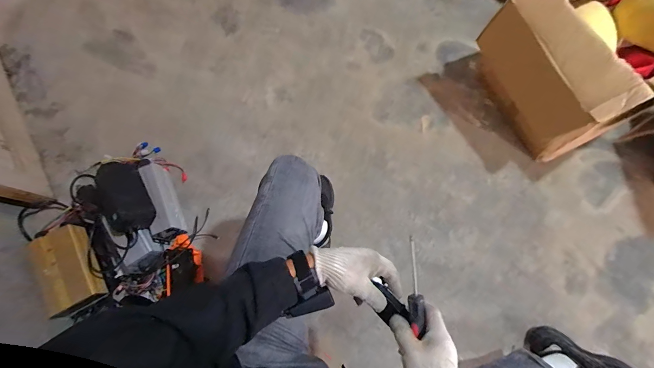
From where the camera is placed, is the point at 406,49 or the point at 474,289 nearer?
the point at 474,289

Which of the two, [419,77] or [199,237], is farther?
[419,77]

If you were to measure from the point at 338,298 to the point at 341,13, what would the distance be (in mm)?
1072

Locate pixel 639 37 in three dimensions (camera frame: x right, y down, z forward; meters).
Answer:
(0.756, -0.355, 0.754)

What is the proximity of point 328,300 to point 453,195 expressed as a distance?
0.723 m

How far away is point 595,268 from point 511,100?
23.63 inches

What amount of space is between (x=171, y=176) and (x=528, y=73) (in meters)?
1.176

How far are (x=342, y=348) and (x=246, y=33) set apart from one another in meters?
1.161

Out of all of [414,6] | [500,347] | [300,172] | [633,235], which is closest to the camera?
[300,172]

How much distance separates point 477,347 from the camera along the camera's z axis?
36.61 inches

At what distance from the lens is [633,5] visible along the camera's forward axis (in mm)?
750

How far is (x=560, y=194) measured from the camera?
1.077 m

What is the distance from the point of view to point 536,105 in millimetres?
961

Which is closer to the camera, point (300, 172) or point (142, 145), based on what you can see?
point (300, 172)

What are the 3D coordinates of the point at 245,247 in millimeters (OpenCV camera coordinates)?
(-134, 105, 514)

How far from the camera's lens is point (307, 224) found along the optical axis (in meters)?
0.541

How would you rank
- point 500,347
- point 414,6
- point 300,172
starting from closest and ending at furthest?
1. point 300,172
2. point 500,347
3. point 414,6

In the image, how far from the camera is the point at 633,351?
3.070 ft

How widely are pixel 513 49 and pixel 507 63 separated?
45mm

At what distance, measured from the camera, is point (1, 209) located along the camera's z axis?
96.7 centimetres

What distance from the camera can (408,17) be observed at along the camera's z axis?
1245mm

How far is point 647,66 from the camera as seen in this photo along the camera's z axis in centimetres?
75.9

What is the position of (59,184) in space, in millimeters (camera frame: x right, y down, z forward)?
(-968, 1, 1125)
